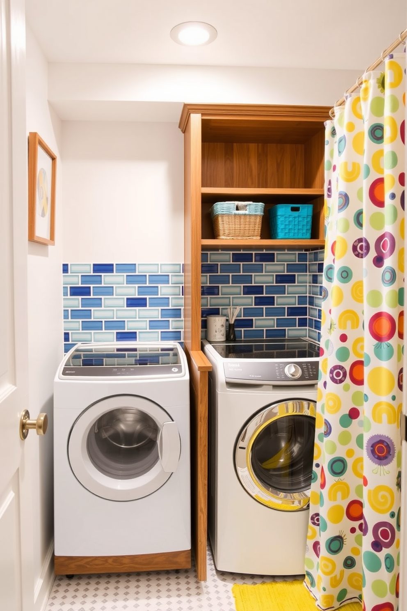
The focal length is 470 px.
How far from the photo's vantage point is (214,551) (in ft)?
7.16

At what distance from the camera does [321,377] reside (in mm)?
1971

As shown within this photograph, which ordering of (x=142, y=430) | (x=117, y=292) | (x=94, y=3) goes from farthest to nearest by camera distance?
(x=117, y=292)
(x=142, y=430)
(x=94, y=3)

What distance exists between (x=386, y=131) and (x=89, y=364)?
5.14 ft

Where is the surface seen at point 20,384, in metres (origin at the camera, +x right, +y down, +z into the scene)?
(-0.41, 0.18, 1.04)

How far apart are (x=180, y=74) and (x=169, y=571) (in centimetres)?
241

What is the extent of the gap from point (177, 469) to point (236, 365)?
0.53 meters

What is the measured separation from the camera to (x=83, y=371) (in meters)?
2.10

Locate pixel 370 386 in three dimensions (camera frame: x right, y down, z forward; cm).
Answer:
(57, 27, 159)

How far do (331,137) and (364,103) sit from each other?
13.5 inches

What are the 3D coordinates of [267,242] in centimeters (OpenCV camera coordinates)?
(32, -32, 235)

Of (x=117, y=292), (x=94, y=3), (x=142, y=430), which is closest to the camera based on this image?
(x=94, y=3)

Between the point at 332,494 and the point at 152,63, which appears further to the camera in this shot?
the point at 152,63

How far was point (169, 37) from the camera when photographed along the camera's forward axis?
79.8 inches

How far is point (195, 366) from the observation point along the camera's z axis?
214cm

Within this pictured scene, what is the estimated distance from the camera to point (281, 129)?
2.50 m

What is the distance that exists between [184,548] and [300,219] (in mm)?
1700

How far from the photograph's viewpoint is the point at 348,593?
1927mm

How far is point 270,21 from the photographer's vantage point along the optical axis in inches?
74.9

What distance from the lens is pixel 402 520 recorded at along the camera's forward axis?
1.17 meters

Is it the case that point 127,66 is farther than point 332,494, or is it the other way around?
point 127,66

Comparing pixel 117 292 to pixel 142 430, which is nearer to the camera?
pixel 142 430

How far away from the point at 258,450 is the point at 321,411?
0.36 m
